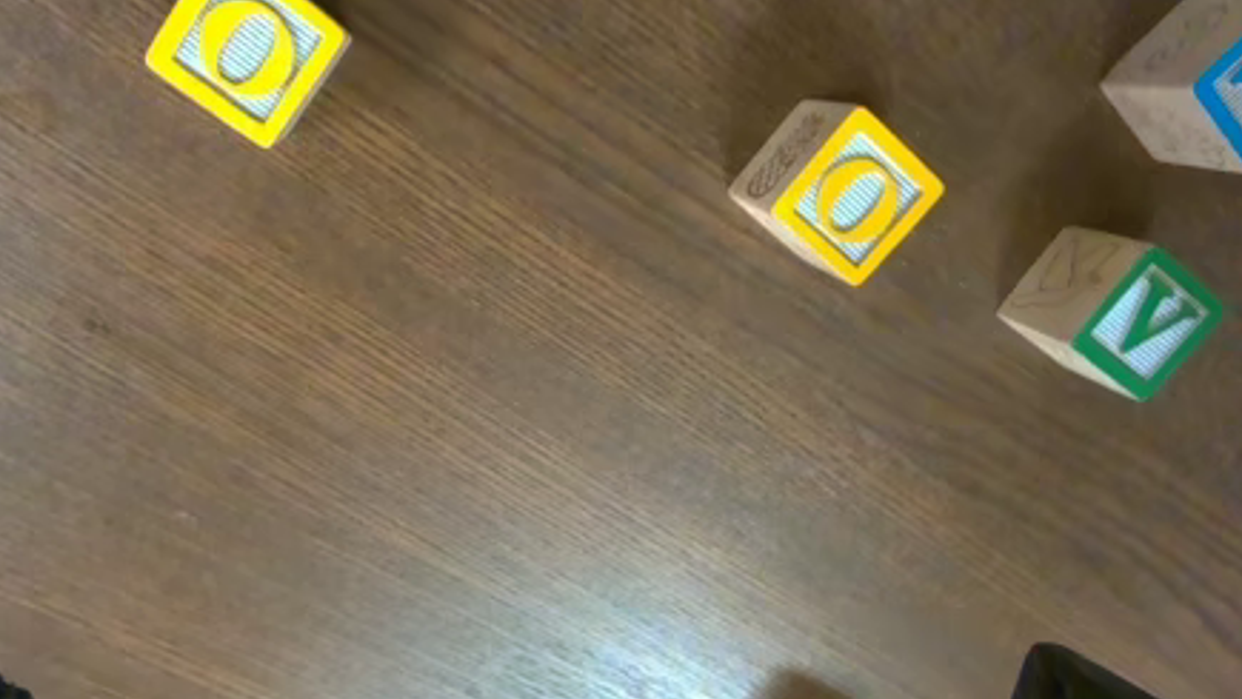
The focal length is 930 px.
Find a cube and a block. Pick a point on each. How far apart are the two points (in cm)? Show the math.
Cube: at (1237, 75), depth ~ 21.0 cm
Block: at (837, 186), depth ~ 21.2 cm
Gap in the image plane ~ 9.5 cm
Depth gap = 21.2 - 21.0 = 0.2 cm
Distance = sqrt(gap in the image plane**2 + depth gap**2) = sqrt(9.5**2 + 0.2**2) = 9.5 cm
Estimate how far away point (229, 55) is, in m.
0.19
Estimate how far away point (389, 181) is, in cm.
23.2
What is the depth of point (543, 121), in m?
0.23
